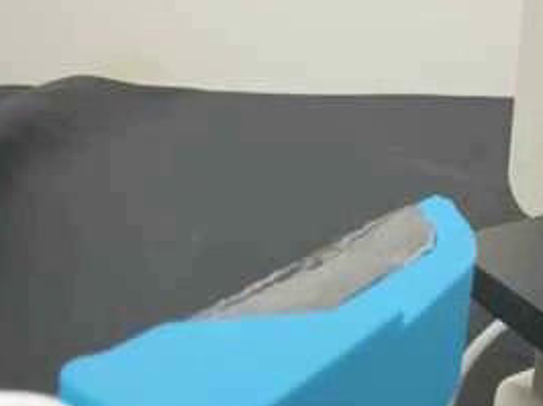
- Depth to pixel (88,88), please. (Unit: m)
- 0.974 metres.
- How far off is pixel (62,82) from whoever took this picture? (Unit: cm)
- 98.6 centimetres.
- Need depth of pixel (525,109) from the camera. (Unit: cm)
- 32.6 centimetres.
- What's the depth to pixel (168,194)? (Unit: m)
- 0.764 metres.
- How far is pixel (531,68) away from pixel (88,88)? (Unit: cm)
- 72.2 centimetres.
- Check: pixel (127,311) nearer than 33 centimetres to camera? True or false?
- False.
